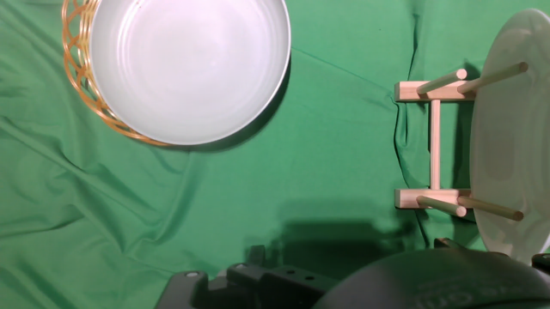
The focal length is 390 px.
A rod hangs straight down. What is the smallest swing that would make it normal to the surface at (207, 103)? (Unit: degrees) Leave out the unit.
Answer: 11
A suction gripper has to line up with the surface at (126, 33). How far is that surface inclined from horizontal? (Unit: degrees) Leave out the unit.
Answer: 18
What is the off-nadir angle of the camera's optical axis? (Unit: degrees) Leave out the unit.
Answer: 1
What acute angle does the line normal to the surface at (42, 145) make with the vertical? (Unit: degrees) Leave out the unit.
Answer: 0
